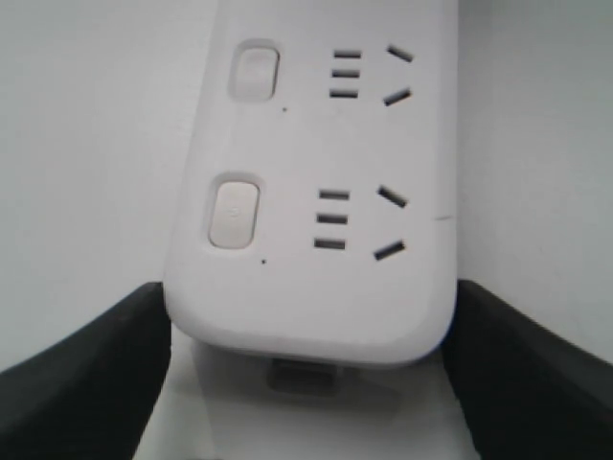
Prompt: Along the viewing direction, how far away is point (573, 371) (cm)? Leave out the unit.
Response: 7.9

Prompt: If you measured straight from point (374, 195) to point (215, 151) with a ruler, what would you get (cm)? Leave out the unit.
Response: 4.3

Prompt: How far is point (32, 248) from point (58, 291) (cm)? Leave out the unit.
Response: 1.8

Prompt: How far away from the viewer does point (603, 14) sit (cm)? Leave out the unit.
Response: 16.4

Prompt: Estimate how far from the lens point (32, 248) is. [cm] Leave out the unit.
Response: 15.3

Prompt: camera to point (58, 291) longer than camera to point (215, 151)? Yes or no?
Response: Yes.

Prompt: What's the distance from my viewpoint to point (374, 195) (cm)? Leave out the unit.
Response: 11.6

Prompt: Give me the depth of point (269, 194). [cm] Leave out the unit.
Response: 11.9

